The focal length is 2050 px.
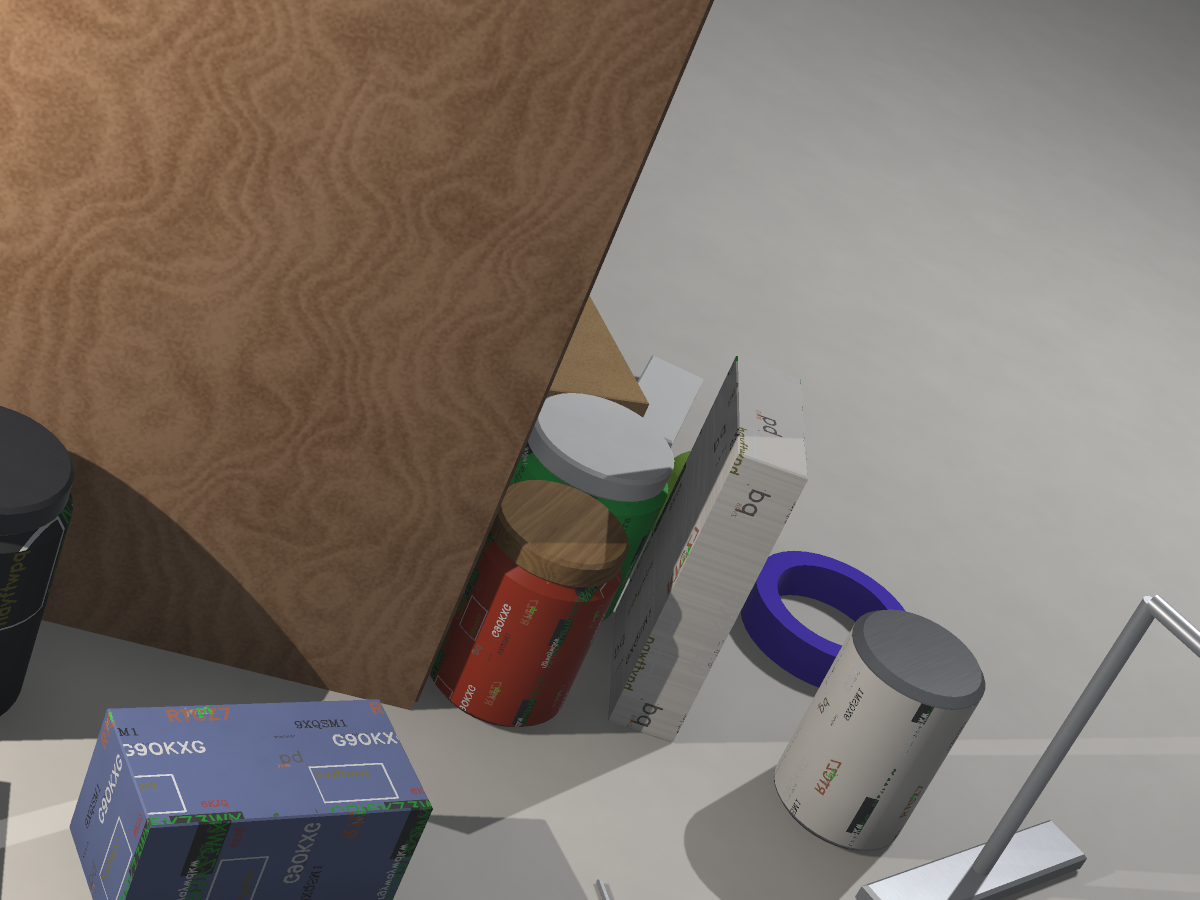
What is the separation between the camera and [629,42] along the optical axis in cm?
84.9

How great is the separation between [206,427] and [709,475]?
0.857 ft

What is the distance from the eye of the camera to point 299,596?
995 mm

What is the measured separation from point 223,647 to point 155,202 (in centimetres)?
24.3

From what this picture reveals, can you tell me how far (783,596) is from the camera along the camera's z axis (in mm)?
1254

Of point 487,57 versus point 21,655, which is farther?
point 21,655

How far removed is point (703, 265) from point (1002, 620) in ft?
1.37

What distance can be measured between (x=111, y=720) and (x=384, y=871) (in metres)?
0.14

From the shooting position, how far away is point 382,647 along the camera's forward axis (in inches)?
39.98

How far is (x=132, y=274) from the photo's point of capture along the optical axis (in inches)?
35.19

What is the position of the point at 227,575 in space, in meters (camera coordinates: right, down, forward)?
(-0.179, 0.060, 0.986)

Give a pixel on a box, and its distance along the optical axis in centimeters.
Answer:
(708, 548), 102.9 centimeters

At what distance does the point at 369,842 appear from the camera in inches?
34.41

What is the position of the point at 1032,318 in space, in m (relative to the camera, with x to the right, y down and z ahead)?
(0.371, -0.113, 1.760)

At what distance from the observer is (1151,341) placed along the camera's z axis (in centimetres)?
181.7

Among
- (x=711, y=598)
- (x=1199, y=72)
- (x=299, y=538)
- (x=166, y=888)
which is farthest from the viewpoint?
(x=1199, y=72)

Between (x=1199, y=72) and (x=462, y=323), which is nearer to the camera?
(x=462, y=323)

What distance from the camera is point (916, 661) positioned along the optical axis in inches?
40.89
